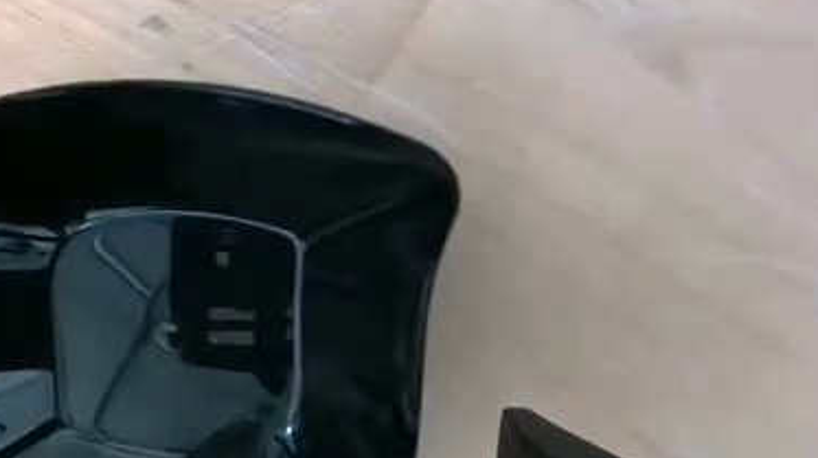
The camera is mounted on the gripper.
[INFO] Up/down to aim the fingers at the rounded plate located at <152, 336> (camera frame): Up
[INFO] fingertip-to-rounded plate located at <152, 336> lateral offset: Left: 3.5 centimetres
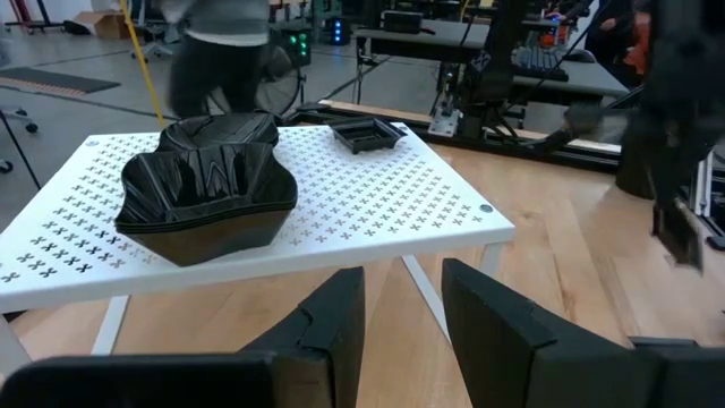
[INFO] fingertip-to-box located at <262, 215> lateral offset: Left: 6.3 centimetres
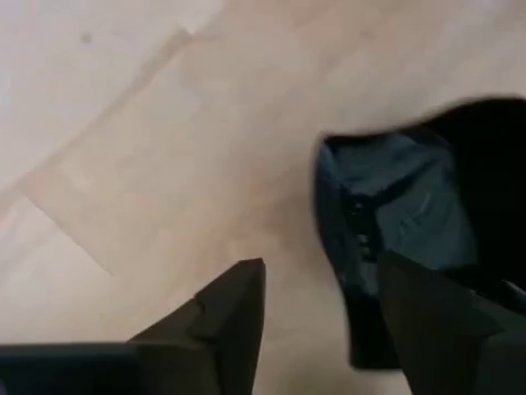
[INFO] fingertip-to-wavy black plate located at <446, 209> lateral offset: Right: 5.3 centimetres
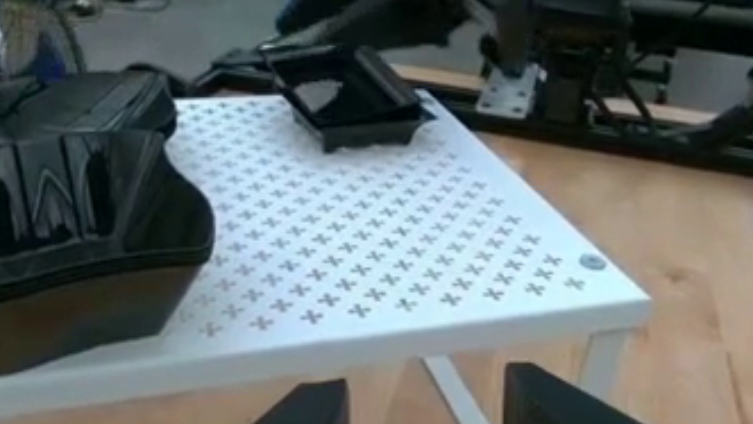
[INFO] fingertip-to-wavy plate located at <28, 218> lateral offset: Left: 11.5 centimetres
